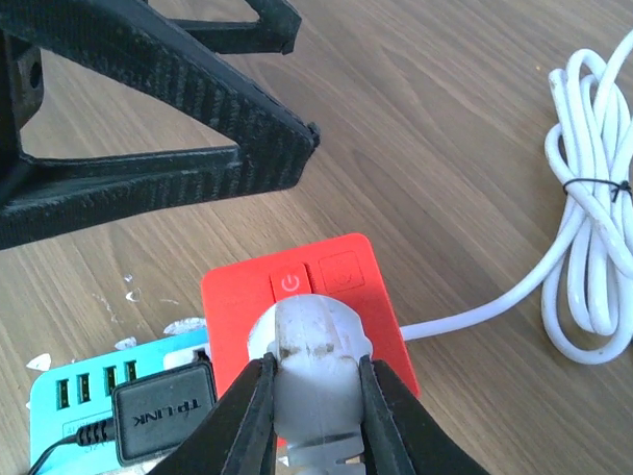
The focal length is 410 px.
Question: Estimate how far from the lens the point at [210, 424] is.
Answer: Around 6.2 centimetres.

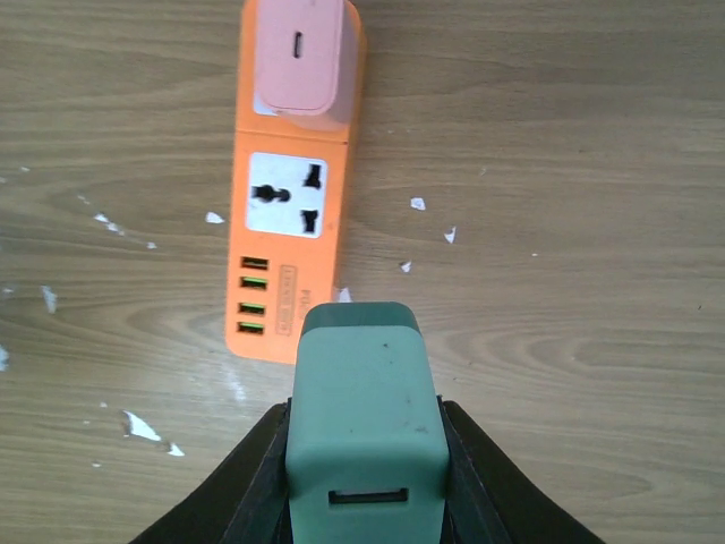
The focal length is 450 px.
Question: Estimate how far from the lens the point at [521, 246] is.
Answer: Around 21.8 centimetres.

